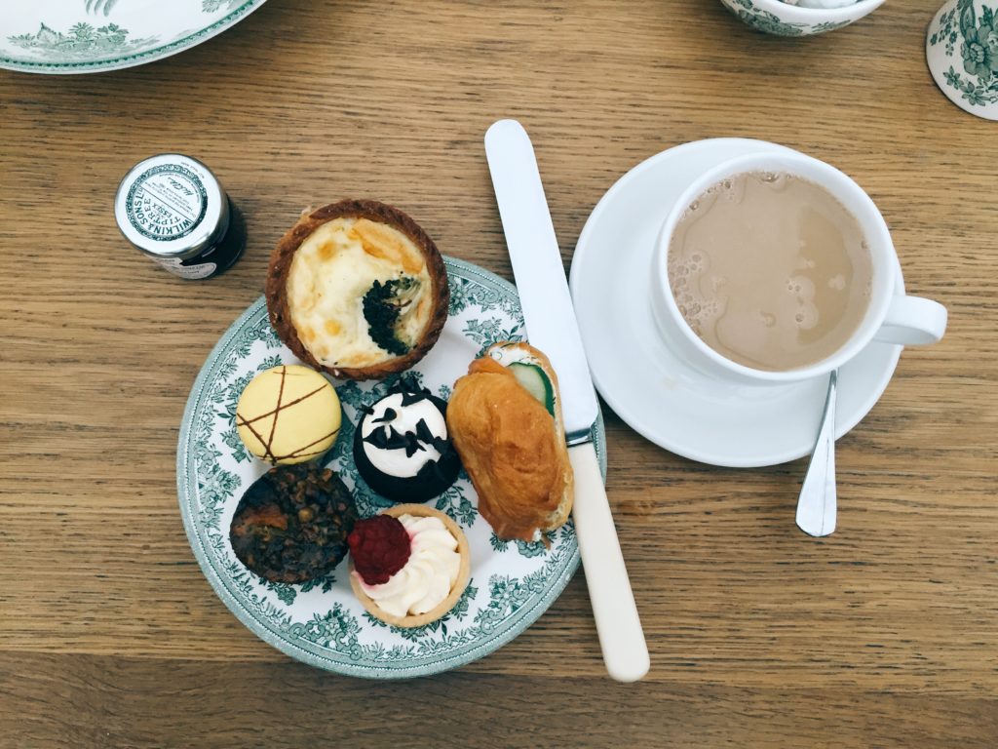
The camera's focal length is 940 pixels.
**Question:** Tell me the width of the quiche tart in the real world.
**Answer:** 7.3 cm

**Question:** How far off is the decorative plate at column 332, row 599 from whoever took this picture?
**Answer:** 39.5 cm

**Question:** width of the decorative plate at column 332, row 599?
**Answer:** 17.3 cm

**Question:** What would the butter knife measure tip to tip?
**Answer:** 24.1 cm

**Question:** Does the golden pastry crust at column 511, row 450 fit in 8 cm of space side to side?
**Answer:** yes

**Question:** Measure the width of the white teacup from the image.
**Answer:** 8.4 cm

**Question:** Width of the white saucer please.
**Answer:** 13.7 cm

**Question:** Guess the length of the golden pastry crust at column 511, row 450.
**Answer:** 7.5 cm

